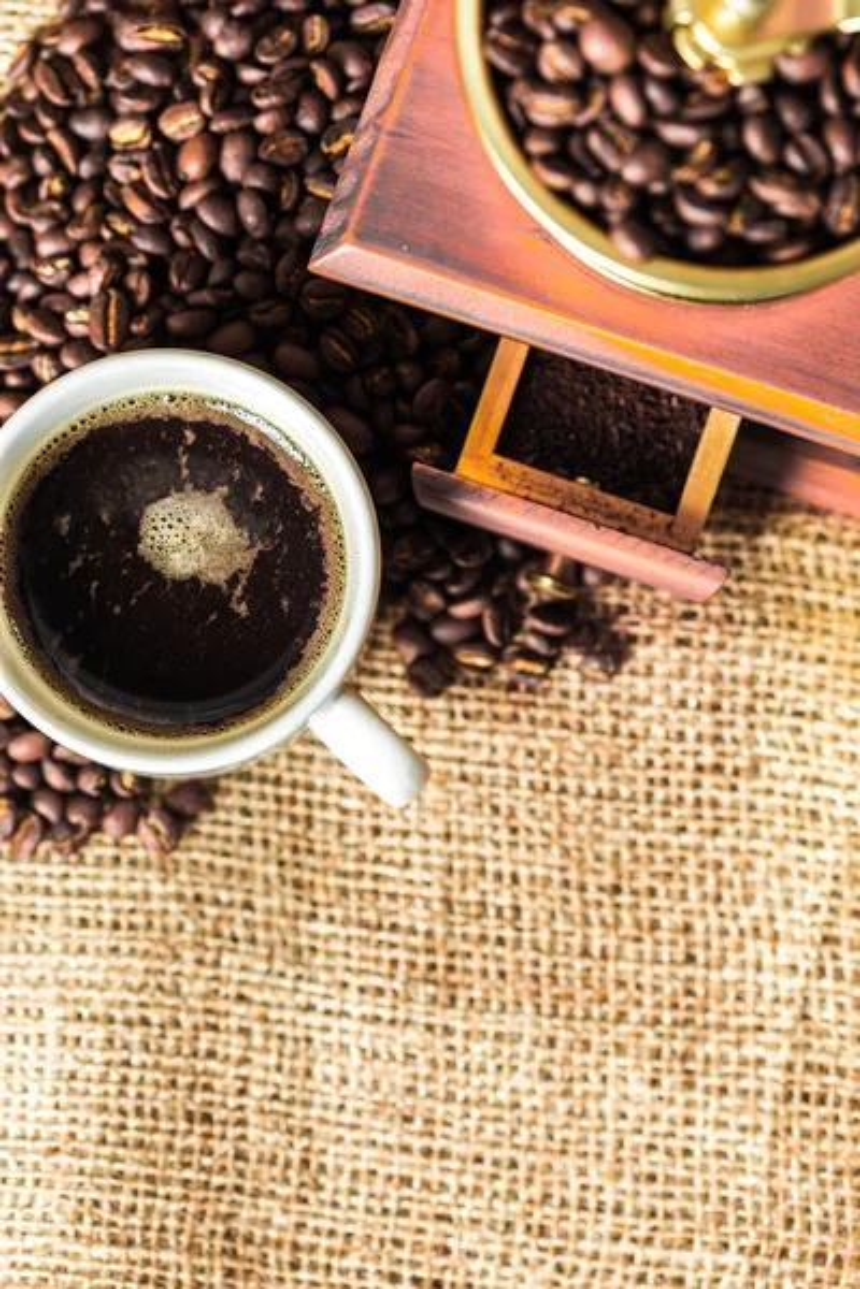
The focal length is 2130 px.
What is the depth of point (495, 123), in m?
0.413
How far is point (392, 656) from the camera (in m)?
0.527
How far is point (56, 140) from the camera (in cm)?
51.0
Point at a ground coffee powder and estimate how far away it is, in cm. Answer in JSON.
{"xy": [603, 430], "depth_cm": 49.3}
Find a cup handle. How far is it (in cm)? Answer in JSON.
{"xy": [370, 748], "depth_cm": 43.9}
